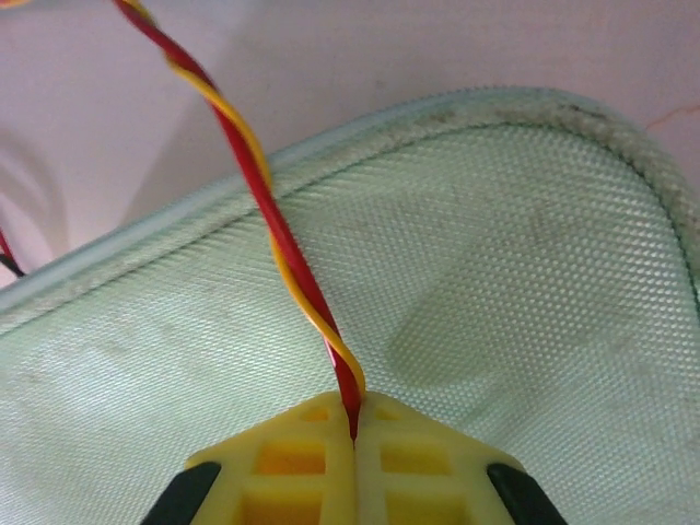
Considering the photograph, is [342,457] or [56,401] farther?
[56,401]

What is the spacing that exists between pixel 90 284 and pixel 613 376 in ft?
0.37

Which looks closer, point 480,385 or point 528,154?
point 528,154

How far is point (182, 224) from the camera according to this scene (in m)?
0.09

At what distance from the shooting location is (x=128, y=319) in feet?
0.32

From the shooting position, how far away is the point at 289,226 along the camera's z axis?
0.272 feet

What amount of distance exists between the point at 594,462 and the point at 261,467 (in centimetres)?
7.6

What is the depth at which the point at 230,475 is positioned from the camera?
0.202 ft

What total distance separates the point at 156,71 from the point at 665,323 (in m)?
0.18

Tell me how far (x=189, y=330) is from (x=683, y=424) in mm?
107

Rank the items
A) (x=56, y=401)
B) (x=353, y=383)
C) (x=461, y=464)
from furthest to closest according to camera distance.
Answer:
(x=56, y=401), (x=353, y=383), (x=461, y=464)

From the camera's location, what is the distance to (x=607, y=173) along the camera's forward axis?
2.79 inches

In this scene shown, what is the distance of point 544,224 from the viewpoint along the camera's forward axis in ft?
0.25

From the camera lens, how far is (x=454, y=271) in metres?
0.08

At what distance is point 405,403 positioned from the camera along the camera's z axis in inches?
3.83

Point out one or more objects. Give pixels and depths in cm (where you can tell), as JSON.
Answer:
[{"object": "red-and-yellow twisted cable", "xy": [287, 257]}, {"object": "pale green zipped pouch", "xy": [525, 263], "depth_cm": 7.9}]

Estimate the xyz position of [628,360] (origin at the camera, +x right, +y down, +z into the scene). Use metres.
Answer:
(0.055, 0.019, 0.084)

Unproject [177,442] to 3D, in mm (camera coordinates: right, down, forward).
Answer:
(-44, 47, 111)
